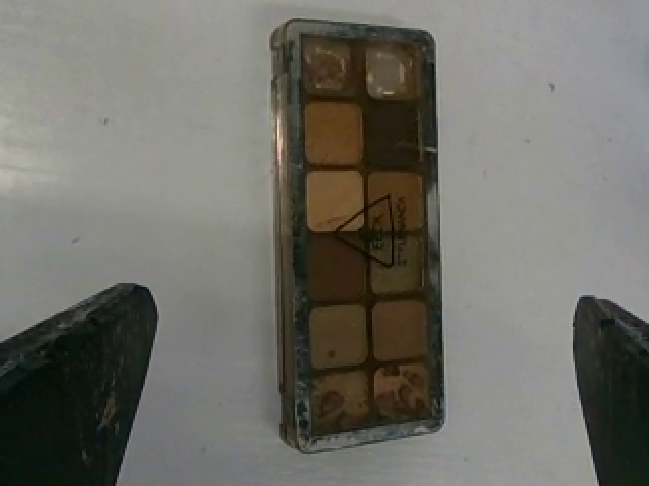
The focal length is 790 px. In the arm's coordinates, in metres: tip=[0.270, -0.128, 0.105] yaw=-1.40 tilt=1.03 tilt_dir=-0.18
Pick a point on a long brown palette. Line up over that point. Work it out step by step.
Long brown palette: pixel (356, 129)
Where the gripper would land: (214, 292)
Gap right in the image: about 0.041 m
Gap up in the image: about 0.050 m
Image right, in the arm's axes = (cos(yaw), sin(yaw)) = (cos(-1.40), sin(-1.40)) = (0.170, -0.985)
Image up, in the arm's axes = (-sin(yaw), cos(yaw)) = (0.985, 0.170)
Move = gap right * image right + gap up * image up = 0.041 * (0.170, -0.985) + 0.050 * (0.985, 0.170) = (0.056, -0.032) m
Goal = tip + move = (0.270, -0.128) + (0.056, -0.032) = (0.326, -0.160) m
Length of the move = sqrt(0.056^2 + (-0.032)^2) = 0.064 m
Lined up before moving (within 0.02 m)? 0.064 >= 0.02, so no
